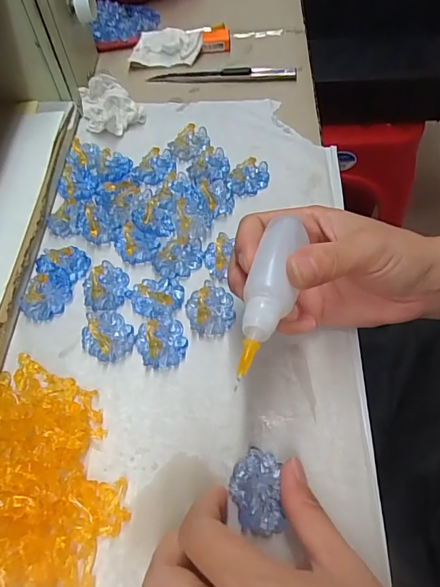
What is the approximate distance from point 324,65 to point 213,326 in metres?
0.815

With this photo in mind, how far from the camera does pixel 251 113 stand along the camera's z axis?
1.227ft

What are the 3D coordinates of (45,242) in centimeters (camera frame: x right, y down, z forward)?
(-13.1, -3.8, 30.6)

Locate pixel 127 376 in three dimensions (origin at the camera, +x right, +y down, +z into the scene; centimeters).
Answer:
(-5.6, 5.0, 24.5)

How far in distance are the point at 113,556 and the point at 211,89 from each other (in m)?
0.384

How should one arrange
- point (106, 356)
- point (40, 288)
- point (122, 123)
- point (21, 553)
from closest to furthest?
point (21, 553) < point (106, 356) < point (40, 288) < point (122, 123)

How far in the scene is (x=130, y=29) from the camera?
44.3cm

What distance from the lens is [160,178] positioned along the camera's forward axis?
332 mm

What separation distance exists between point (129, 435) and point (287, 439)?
0.087 meters

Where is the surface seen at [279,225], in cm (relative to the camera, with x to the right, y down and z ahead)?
(2.9, -3.3, 20.4)

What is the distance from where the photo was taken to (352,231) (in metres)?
0.219

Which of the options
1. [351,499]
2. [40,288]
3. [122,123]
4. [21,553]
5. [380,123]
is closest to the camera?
[21,553]

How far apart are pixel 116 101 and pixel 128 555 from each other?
1.150 feet

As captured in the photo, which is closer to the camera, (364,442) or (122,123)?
(364,442)

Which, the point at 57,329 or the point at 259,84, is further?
the point at 259,84

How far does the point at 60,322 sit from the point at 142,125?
0.203 meters

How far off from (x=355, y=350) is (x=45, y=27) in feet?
1.076

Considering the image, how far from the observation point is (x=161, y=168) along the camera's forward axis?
33.7 cm

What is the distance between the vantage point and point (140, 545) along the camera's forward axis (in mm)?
194

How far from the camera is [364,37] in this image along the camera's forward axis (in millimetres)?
830

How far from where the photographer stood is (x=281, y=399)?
0.771 ft

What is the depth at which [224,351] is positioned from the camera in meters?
0.252

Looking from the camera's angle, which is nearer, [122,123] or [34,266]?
[34,266]
